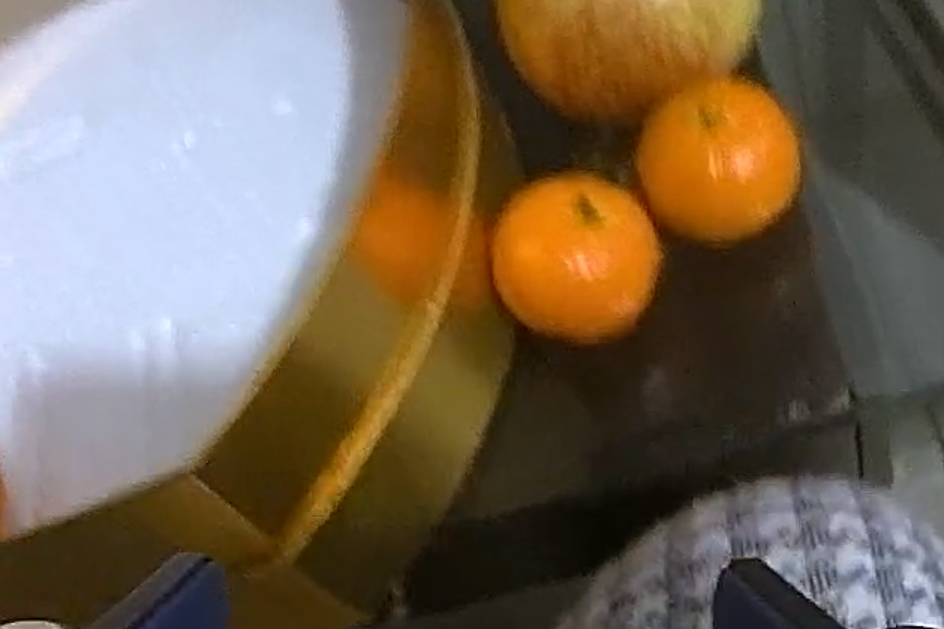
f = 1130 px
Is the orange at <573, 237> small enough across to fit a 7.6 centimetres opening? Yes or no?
Yes

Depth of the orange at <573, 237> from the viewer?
Around 11.0 inches.

